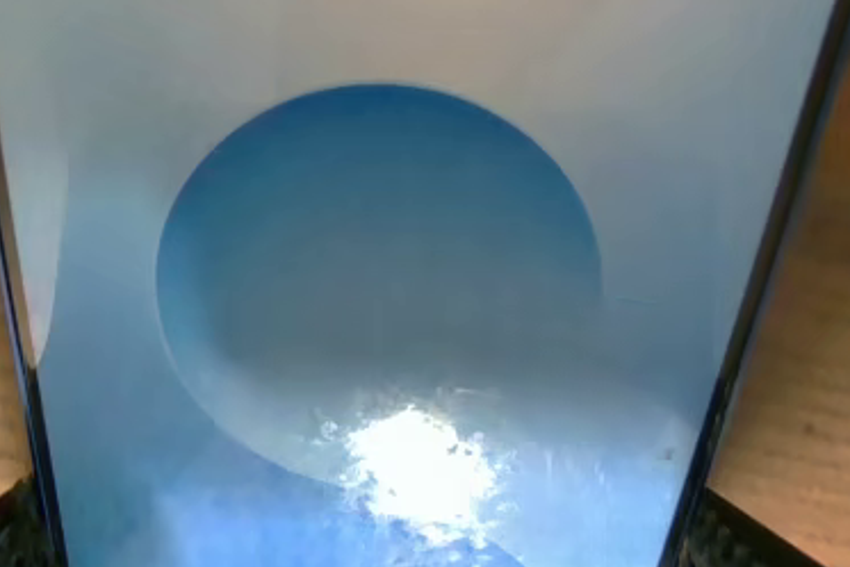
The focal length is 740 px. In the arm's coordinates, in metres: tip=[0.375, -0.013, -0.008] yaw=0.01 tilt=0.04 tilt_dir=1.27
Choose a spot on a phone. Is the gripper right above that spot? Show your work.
Phone: at (402, 101)
Where the gripper would land: (358, 531)
Gap right in the picture ≈ 0.004 m
Gap up in the picture ≈ 0.056 m
Picture right, in the arm's axes = (cos(yaw), sin(yaw)) = (cos(0.01), sin(0.01)) = (1.000, 0.010)
Picture up, in the arm's axes = (-sin(yaw), cos(yaw)) = (-0.010, 1.000)
Move = gap right * picture right + gap up * picture up = 0.004 * (1.000, 0.010) + 0.056 * (-0.010, 1.000) = (0.003, 0.056) m
Goal = tip + move = (0.375, -0.013) + (0.003, 0.056) = (0.378, 0.043) m
Length of the move = sqrt(0.003^2 + 0.056^2) = 0.056 m
Lined up (within 0.02 m)? 0.056 >= 0.02, so no
